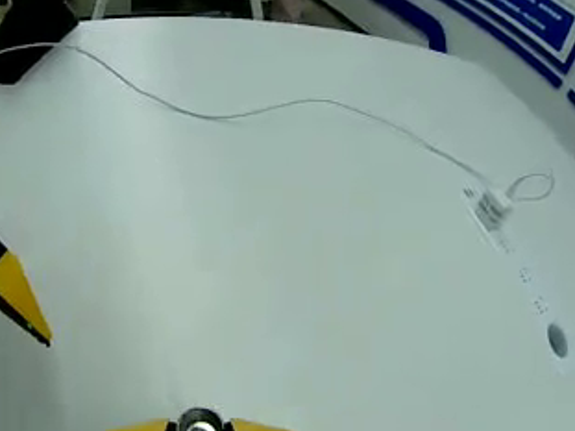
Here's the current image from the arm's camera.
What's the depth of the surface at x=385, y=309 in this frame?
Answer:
0.308 metres.
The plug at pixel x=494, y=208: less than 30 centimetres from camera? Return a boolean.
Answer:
False
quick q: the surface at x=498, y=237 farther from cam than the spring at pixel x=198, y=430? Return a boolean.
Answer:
True
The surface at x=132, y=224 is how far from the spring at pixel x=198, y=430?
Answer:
0.215 metres.
